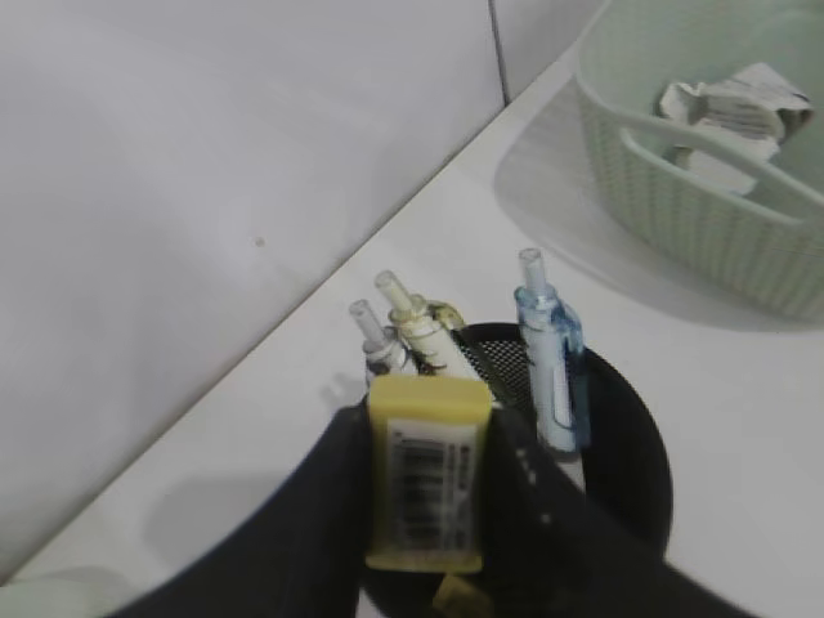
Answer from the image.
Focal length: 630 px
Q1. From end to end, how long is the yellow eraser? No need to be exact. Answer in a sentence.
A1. In real life, the yellow eraser is about 3 cm long.

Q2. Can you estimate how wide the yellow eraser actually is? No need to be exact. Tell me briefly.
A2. The yellow eraser measures 2 cm across.

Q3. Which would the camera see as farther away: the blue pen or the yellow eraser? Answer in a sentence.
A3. Between the blue pen and the yellow eraser, the more distant from the lens is the blue pen.

